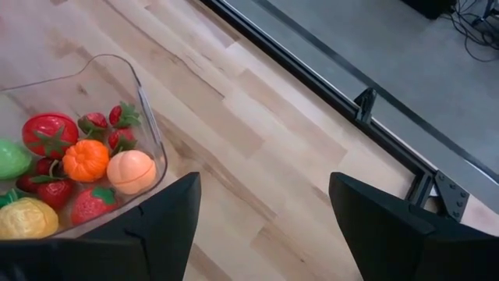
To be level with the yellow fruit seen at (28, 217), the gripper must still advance 11.3 cm.
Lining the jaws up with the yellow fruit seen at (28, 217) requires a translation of 23.3 cm to the left and 10.5 cm down.
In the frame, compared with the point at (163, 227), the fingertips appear higher.
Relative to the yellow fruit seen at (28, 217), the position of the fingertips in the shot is higher.
